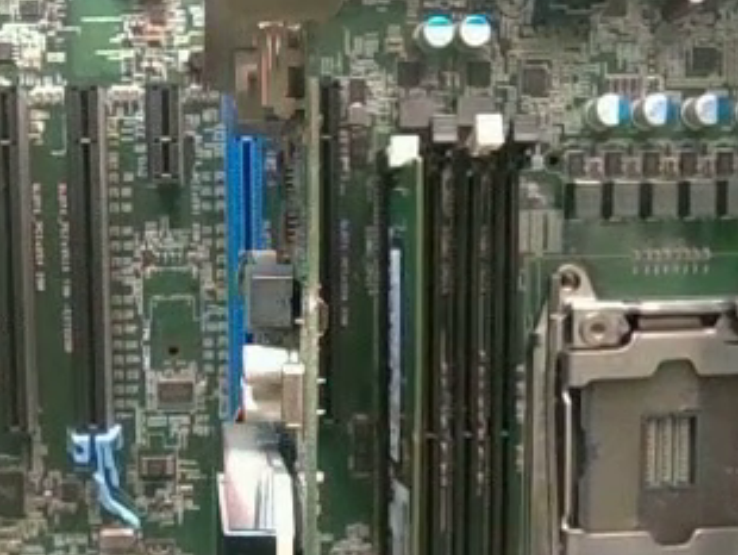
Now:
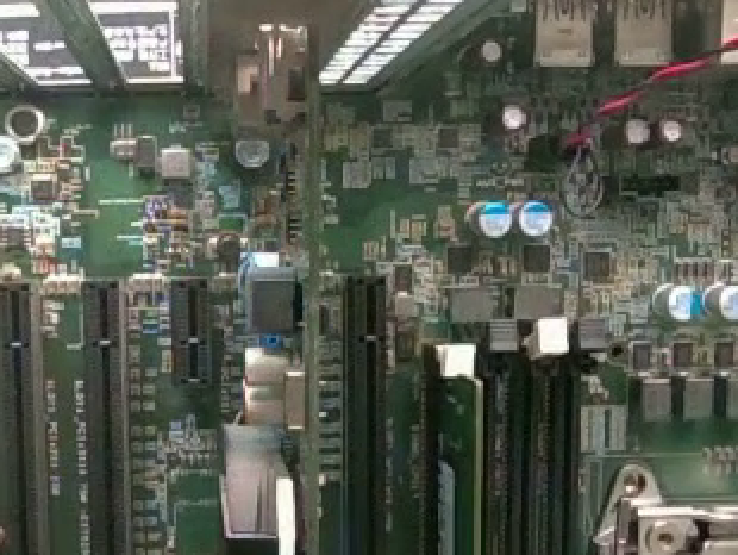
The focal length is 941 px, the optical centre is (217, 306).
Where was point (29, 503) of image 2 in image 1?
[17, 292]
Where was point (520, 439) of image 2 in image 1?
[464, 239]
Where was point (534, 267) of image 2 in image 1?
[477, 82]
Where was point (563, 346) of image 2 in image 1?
[499, 139]
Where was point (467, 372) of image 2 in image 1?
[411, 158]
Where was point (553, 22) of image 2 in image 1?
out of view
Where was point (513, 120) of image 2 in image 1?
out of view
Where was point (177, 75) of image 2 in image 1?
out of view
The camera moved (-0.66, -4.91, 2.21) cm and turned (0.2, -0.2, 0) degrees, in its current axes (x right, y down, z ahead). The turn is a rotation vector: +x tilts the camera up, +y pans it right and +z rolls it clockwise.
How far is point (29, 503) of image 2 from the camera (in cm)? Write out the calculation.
Match in image 1: (17, 292)
Lens distortion: small
Corrected for the turn = (17, 292) rotated by (-0.2, 0.2, 0) degrees = (20, 295)
Shift in y = 295 - 503 = -208 px
Pixels from centre = 295 - 306 = -11 px
Depth = (focal length · move down - pixels from centre · move ahead) / shift = (941 · (-4.91) - (-11) · 2.21) / (-208) = (-4620.31 - (-24.31)) / (-208) = -4596 / (-208) = 22.1 cm
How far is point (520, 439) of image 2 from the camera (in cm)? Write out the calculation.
Match in image 1: (464, 239)
Lens distortion: small
Corrected for the turn = (464, 239) rotated by (-0.2, 0.2, 0) degrees = (467, 242)
Shift in y = 242 - 439 = -197 px
Pixels from centre = 242 - 306 = -64 px
Depth = (focal length · move down - pixels from centre · move ahead) / shift = (941 · (-4.91) - (-64) · 2.21) / (-197) = (-4620.31 - (-141.44)) / (-197) = -4478.87 / (-197) = 22.7 cm
